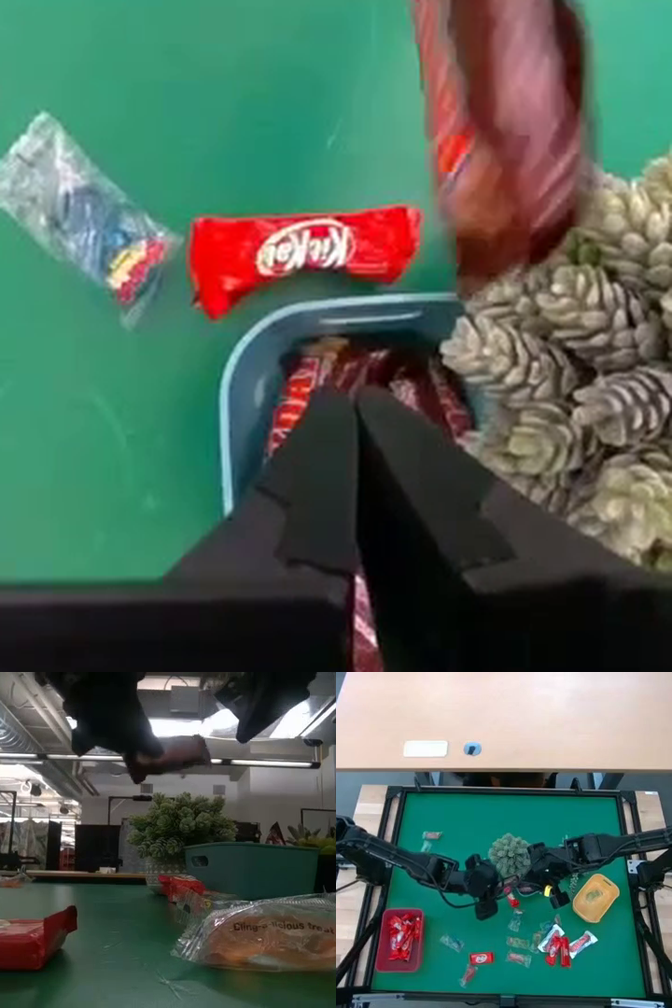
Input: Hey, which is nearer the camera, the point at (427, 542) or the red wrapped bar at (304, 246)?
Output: The point at (427, 542).
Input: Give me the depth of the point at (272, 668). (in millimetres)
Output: About 34 mm.
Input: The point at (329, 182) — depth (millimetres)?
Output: About 287 mm.
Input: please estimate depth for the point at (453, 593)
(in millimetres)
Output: About 62 mm.
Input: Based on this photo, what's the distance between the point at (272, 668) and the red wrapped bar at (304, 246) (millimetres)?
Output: About 227 mm.
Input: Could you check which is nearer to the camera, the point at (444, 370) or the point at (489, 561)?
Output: The point at (489, 561).
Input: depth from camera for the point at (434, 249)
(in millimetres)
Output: About 295 mm.
